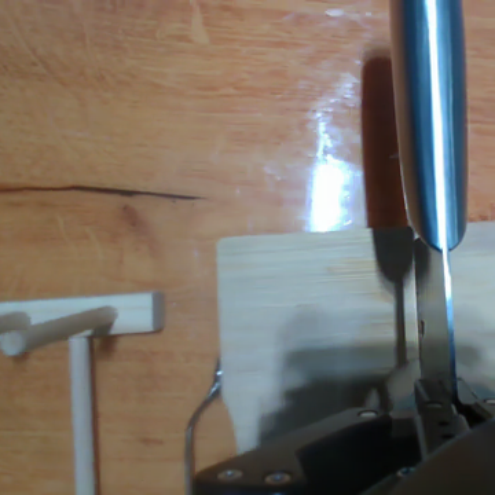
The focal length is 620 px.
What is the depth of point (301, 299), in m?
0.308
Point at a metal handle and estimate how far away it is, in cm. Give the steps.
Position in the image: (429, 114)
Endpoints: (398, 125), (465, 123)
Size in the image = sqrt((465 - 398)**2 + (125 - 123)**2) = 67 px
Real size ~ 1.9 cm
Distance from the camera = focal length * real size / size in the image = 620 * 1.9 / 67 = 17.6 cm
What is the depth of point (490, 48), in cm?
33.1
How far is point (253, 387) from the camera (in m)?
0.307
